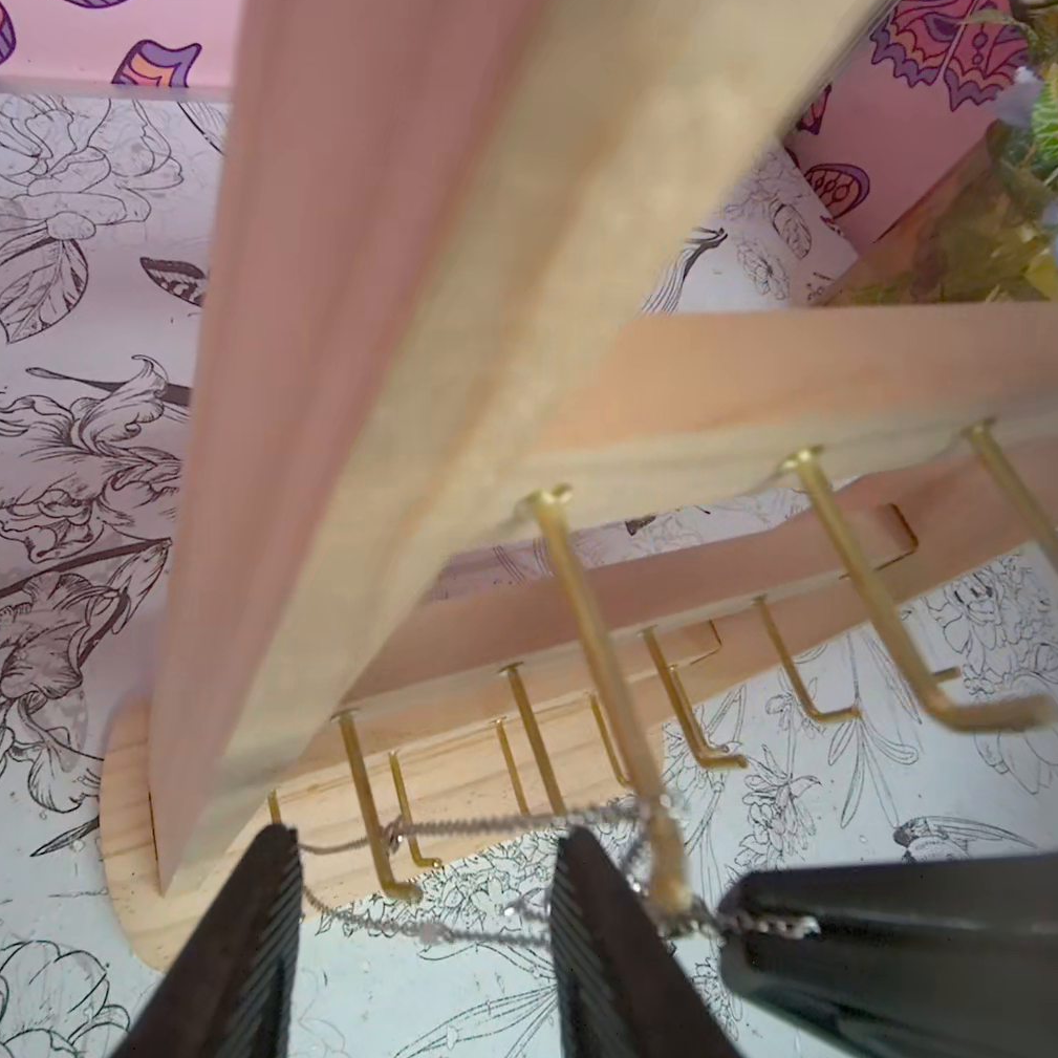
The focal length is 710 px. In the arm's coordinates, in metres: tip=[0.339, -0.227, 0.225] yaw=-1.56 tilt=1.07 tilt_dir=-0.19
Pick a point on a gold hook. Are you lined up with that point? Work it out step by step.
Gold hook: pixel (804, 468)
Spot straight below the gripper: (236, 919)
Error right in the image ~ 0.033 m
Error up in the image ~ 0.039 m
Image right, in the arm's axes = (cos(yaw), sin(yaw)) = (cos(-1.56), sin(-1.56)) = (0.011, -1.000)
Image up, in the arm's axes = (-sin(yaw), cos(yaw)) = (1.000, 0.011)
Move = error right * image right + error up * image up = 0.033 * (0.011, -1.000) + 0.039 * (1.000, 0.011) = (0.039, -0.033) m
Goal = tip + move = (0.339, -0.227) + (0.039, -0.033) = (0.378, -0.260) m
Length of the move = sqrt(0.039**2 + (-0.033)**2) = 0.051 m
Lined up (within 0.02 m)? 0.051 >= 0.02, so no
